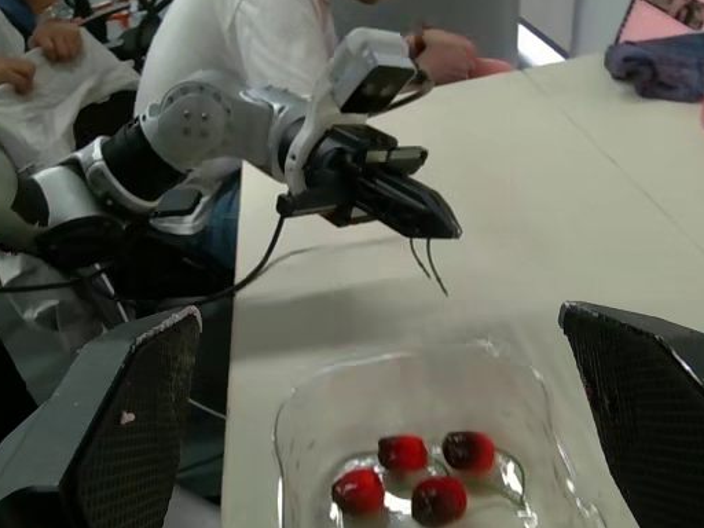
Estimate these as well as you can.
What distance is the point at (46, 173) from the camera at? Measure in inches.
15.7 inches
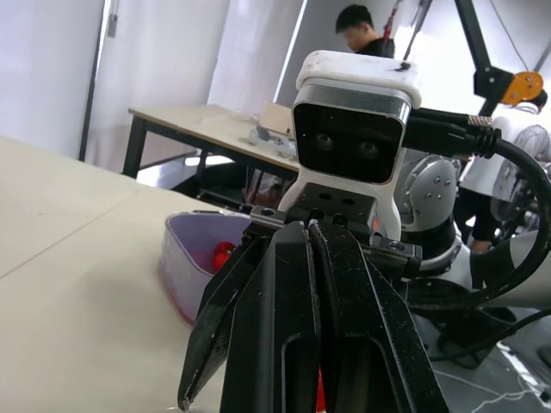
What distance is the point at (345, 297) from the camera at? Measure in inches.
2.5 inches
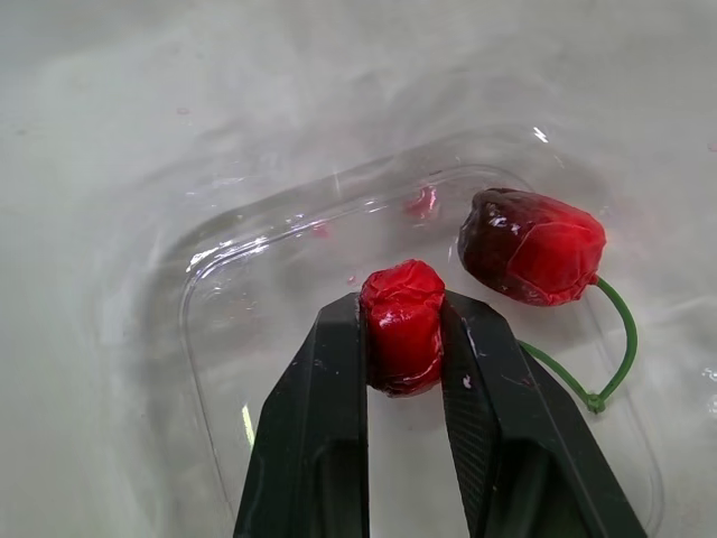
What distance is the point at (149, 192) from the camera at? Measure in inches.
5.3 inches
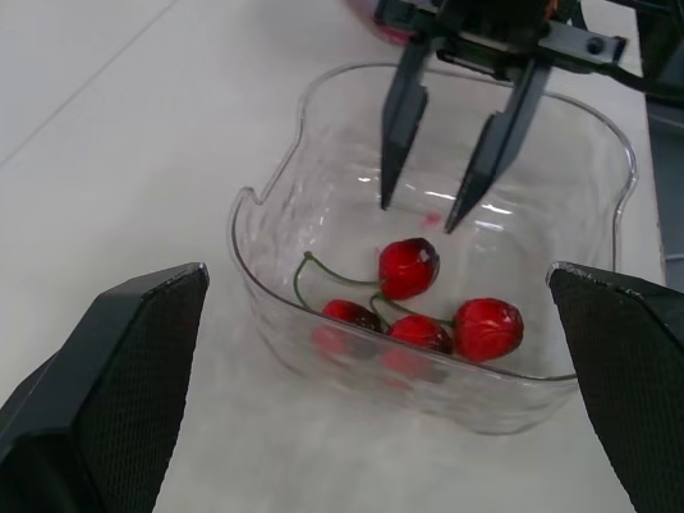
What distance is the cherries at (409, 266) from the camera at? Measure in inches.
9.1 inches
